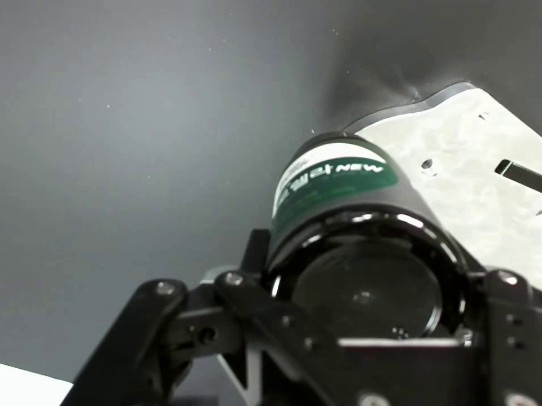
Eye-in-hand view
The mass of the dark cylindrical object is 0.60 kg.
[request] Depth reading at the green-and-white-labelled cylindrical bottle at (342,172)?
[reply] 15.1 centimeters
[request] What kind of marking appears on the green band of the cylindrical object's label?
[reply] White lettering
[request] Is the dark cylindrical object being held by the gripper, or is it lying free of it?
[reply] The dark cylindrical object is being held by the gripper.
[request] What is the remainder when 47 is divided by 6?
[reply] The remainder is 5.
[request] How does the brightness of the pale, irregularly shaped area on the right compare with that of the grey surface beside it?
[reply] It is considerably brighter.
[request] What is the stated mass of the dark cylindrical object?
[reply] The stated mass of the dark cylindrical object is 0.60 kg.
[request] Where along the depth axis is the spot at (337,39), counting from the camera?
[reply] 27.3 centimeters
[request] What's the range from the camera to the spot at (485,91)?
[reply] 26.6 centimeters
